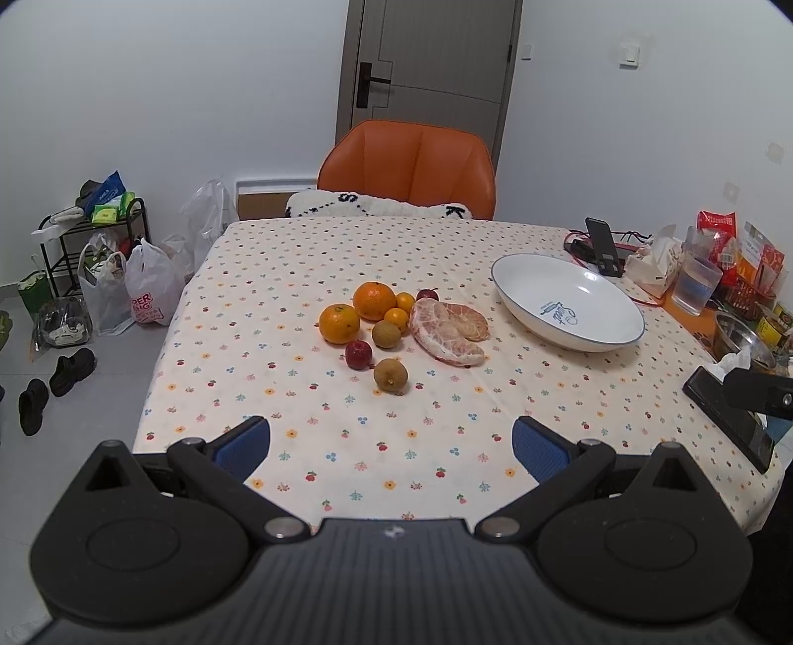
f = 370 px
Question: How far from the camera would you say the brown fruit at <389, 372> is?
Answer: 295 millimetres

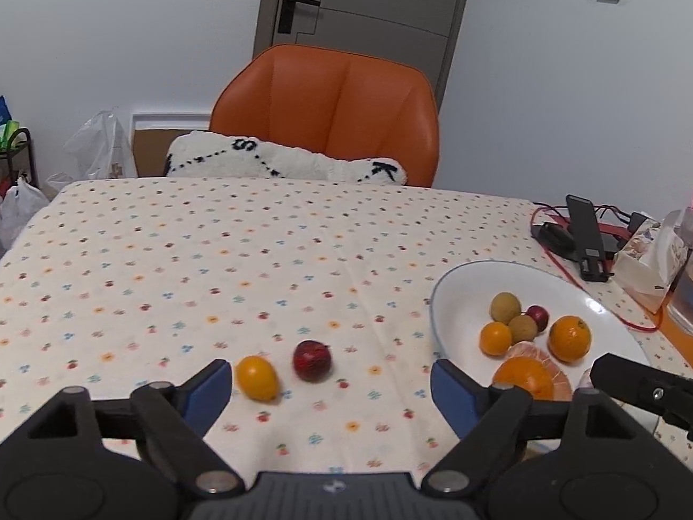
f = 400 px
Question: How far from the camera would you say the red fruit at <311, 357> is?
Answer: 238 millimetres

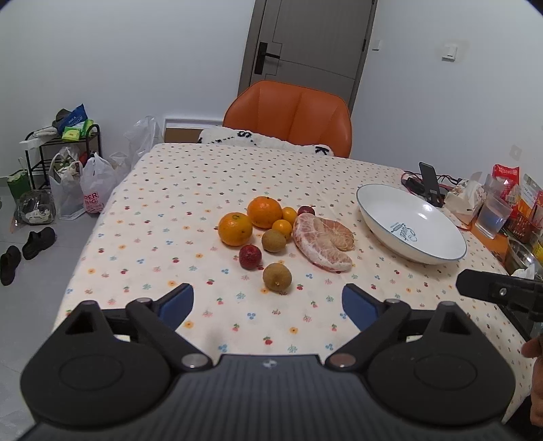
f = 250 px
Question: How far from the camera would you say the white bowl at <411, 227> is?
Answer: 391 millimetres

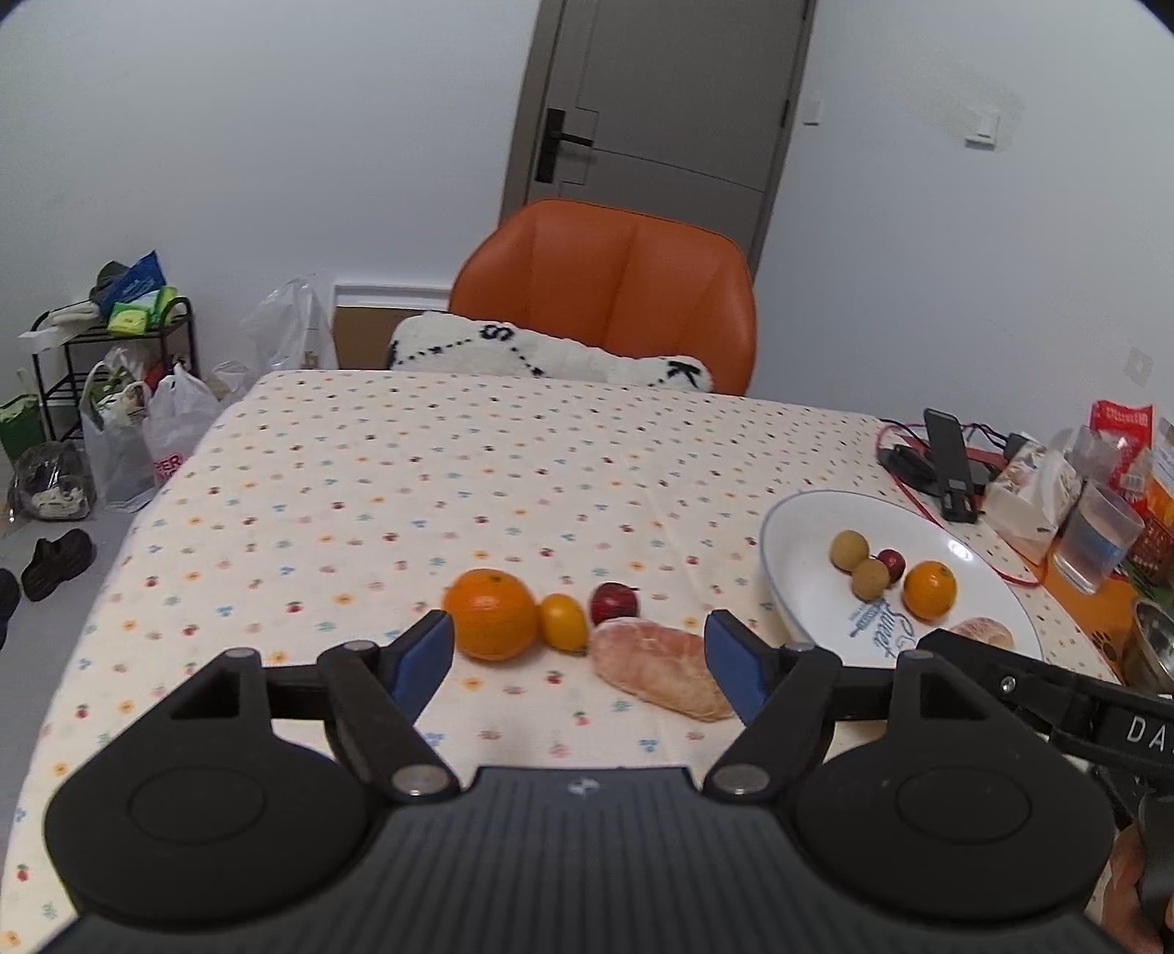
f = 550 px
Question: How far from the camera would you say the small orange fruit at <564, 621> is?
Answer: 245 millimetres

